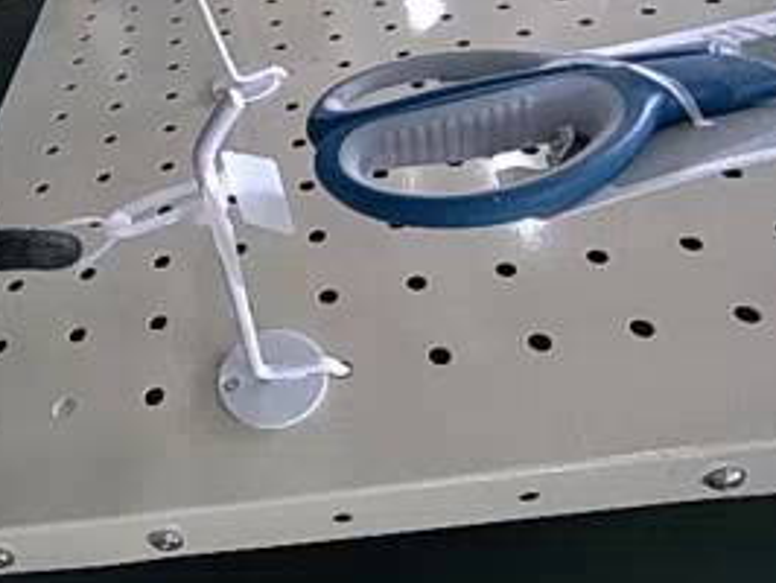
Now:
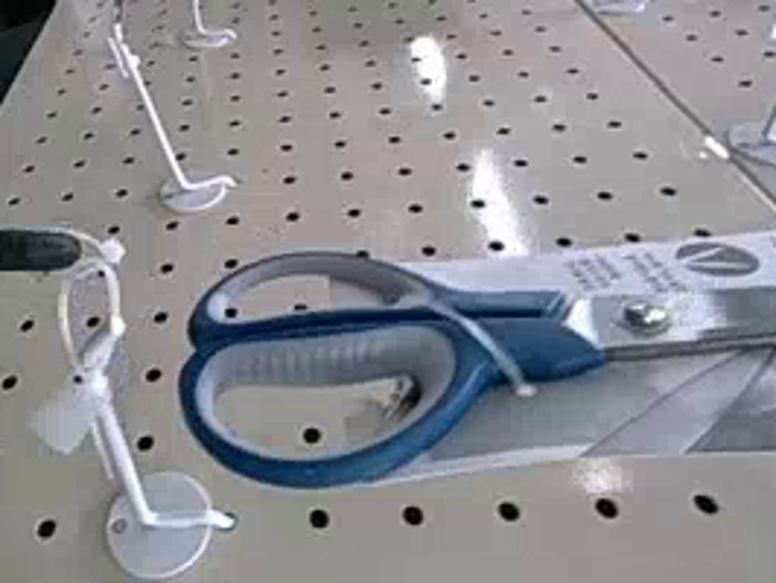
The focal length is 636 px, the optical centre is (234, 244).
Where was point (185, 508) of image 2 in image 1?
[298, 359]
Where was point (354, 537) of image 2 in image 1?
[482, 369]
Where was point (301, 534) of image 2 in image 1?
[424, 372]
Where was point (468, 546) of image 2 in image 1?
[605, 365]
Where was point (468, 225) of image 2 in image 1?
hidden
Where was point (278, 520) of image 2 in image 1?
[396, 362]
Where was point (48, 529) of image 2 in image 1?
[155, 396]
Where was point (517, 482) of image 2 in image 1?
[646, 302]
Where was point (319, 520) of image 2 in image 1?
[440, 357]
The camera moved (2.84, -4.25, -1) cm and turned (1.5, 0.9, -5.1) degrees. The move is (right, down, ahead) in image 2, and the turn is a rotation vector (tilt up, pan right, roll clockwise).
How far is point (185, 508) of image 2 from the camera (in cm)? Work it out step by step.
Match in image 1: (298, 359)
Lens distortion: small
With the camera's turn undone = (298, 359) rotated by (-1.5, -0.9, 5.1) degrees = (277, 381)
Parallax in y = 381 − 508 = -127 px
Pixels from centre = 381 − 244 = 137 px
Depth = (focal length × move down − pixels from centre × move ahead) / parallax = (636 × (-4.25) − 137 × (-1)) / (-127) = (-2703 − (-137)) / (-127) = -2566 / (-127) = 20.2 cm
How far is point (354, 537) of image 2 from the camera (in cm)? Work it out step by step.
Match in image 1: (482, 369)
Lens distortion: small
With the camera's turn undone = (482, 369) rotated by (-1.5, -0.9, 5.1) degrees = (459, 407)
Parallax in y = 407 − 537 = -130 px
Pixels from centre = 407 − 244 = 163 px
Depth = (focal length × move down − pixels from centre × move ahead) / parallax = (636 × (-4.25) − 163 × (-1)) / (-130) = (-2703 − (-163)) / (-130) = -2540 / (-130) = 19.5 cm
